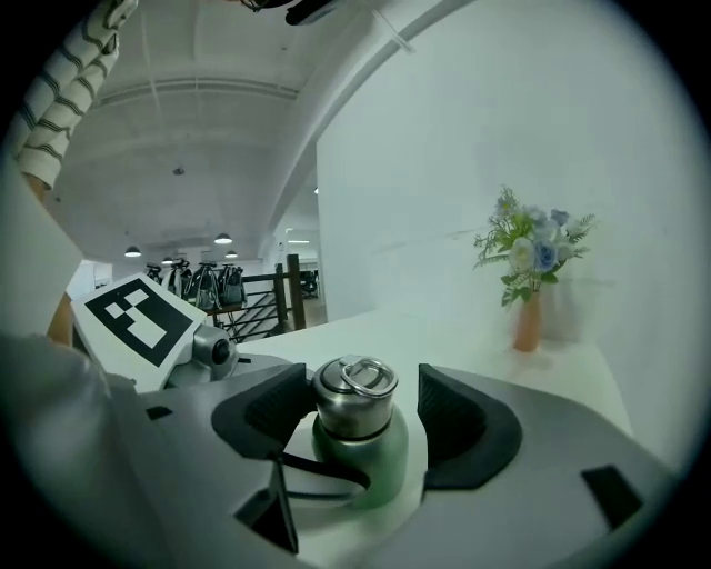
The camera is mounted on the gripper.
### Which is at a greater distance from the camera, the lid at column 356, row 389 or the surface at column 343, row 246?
The surface at column 343, row 246

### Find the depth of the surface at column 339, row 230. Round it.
About 105 cm

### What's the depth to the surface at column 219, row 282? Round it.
About 155 cm

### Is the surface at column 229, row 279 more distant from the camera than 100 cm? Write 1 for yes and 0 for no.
1

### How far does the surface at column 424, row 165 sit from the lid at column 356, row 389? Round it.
About 69 cm

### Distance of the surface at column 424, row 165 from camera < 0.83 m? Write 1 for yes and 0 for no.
1

